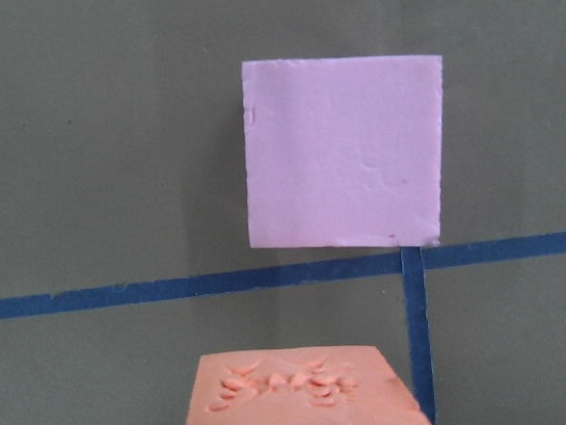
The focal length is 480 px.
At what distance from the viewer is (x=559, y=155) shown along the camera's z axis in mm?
214

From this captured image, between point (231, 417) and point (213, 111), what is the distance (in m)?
0.133

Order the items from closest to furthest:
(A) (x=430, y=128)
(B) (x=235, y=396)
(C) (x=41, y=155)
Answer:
(B) (x=235, y=396)
(A) (x=430, y=128)
(C) (x=41, y=155)

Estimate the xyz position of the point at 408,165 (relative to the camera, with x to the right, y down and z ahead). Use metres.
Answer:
(0.040, -0.015, 0.154)

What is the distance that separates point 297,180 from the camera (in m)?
0.155

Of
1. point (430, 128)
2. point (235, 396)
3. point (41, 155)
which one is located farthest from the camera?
point (41, 155)

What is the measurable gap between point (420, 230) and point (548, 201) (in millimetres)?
96

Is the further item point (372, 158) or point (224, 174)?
point (224, 174)

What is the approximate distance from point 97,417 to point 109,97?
151mm

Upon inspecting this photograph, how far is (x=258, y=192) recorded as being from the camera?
0.509 feet

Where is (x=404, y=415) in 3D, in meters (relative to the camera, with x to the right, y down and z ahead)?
(0.029, 0.048, 0.114)

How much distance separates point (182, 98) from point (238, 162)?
3.7 cm

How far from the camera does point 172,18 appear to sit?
0.203 metres

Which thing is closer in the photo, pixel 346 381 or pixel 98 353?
pixel 346 381

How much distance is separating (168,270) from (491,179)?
150 mm

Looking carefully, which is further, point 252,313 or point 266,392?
point 252,313

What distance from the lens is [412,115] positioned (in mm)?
152

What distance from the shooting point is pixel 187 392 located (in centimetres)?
22.9

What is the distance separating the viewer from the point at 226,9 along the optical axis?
0.666 feet

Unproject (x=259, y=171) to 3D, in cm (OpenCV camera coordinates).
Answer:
(-0.8, -1.3, 15.4)

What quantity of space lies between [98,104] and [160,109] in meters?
0.027

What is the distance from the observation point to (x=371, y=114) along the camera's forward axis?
0.497 ft

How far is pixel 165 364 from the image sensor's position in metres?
0.226
